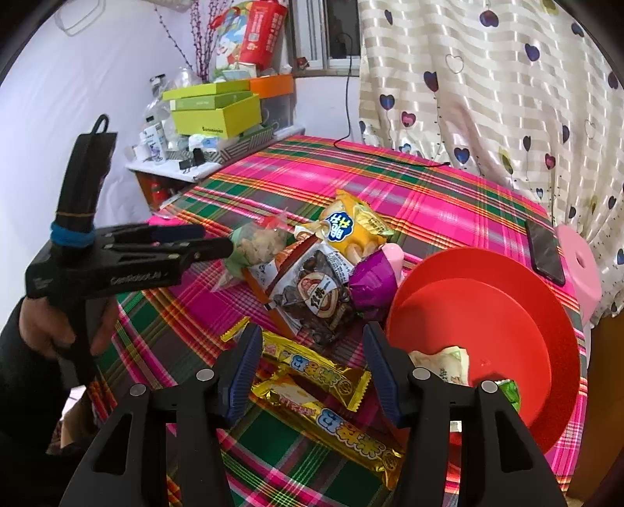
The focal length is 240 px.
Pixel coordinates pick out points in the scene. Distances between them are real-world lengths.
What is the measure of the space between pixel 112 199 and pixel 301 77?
3.341ft

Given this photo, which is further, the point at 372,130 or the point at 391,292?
the point at 372,130

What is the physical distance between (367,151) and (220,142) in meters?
0.384

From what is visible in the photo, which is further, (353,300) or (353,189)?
(353,189)

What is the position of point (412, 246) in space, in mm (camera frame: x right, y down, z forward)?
(132, -24, 295)

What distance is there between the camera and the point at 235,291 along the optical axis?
259 mm

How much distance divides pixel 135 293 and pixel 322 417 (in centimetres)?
28.3

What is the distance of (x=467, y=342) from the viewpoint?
187 mm

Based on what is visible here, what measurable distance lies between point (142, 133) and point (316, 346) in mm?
1199

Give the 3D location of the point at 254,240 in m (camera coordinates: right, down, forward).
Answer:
(-0.057, -0.025, 0.234)

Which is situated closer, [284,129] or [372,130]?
[372,130]

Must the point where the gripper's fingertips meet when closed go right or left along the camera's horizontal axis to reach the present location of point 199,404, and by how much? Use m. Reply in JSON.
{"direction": "left", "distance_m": 0.036}

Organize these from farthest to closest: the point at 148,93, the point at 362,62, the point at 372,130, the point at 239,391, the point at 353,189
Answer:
1. the point at 148,93
2. the point at 372,130
3. the point at 362,62
4. the point at 353,189
5. the point at 239,391

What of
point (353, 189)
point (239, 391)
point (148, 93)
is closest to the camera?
point (239, 391)

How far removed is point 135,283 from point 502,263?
326mm

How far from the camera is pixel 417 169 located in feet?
1.561

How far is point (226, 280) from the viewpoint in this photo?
0.813 ft

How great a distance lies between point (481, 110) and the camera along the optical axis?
0.379 m

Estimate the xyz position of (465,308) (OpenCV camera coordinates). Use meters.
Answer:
(0.162, 0.046, 0.212)

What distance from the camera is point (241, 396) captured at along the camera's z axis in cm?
7.4

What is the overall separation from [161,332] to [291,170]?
1.292 feet

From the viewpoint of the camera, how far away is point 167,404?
0.061 meters

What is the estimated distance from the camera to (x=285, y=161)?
518 millimetres

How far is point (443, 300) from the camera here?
0.726ft

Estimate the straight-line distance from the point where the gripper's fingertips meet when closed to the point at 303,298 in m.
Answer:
0.058

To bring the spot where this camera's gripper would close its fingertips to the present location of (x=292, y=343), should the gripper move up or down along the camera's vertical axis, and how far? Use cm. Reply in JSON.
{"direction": "down", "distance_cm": 2.7}

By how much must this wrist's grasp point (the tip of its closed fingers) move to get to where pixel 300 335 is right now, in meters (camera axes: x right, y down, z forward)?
(-0.012, 0.030, 0.088)
